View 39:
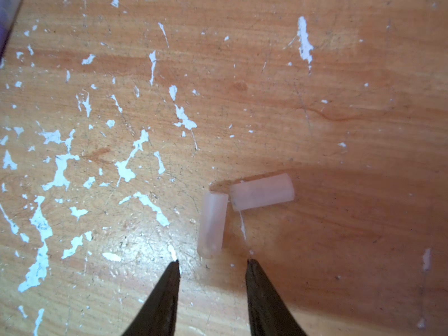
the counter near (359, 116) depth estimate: 11.8 cm
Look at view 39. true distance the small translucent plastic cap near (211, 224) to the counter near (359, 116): 11.1 cm
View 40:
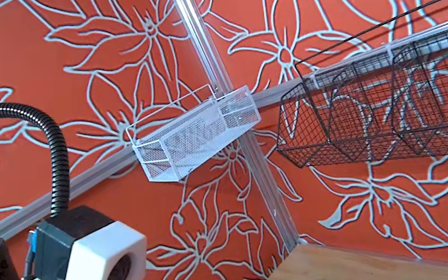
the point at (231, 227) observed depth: 92.0 cm
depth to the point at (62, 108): 72.2 cm
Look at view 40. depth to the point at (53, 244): 17.0 cm
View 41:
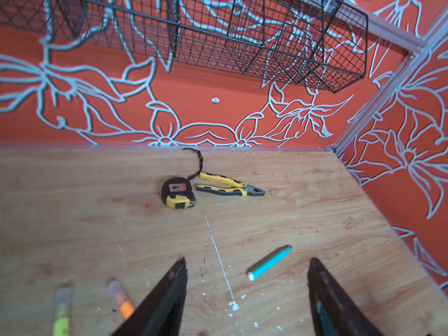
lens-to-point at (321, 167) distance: 64.7 cm
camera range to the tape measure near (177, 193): 41.2 cm
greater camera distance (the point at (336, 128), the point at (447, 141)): The point at (336, 128)
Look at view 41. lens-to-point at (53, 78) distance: 38.4 cm
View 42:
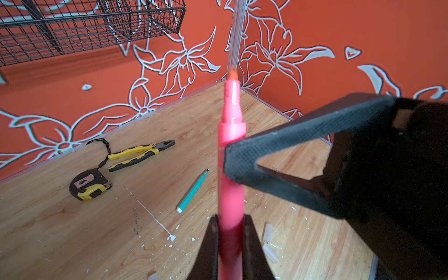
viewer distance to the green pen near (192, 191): 39.2 cm
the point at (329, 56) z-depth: 52.0 cm
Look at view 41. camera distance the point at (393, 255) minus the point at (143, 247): 11.2 cm
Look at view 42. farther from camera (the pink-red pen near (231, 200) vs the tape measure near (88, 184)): The tape measure
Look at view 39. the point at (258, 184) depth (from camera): 11.6 cm
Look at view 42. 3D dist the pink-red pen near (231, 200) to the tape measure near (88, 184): 42.8 cm
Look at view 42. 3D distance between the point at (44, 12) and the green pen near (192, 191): 45.1 cm
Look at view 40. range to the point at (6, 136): 66.3 cm
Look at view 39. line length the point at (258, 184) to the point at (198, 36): 10.3 cm
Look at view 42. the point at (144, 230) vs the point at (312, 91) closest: The point at (144, 230)
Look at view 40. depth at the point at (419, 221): 70.0 cm
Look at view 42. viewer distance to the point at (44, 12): 30.3 cm
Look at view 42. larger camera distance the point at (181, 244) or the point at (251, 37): The point at (251, 37)
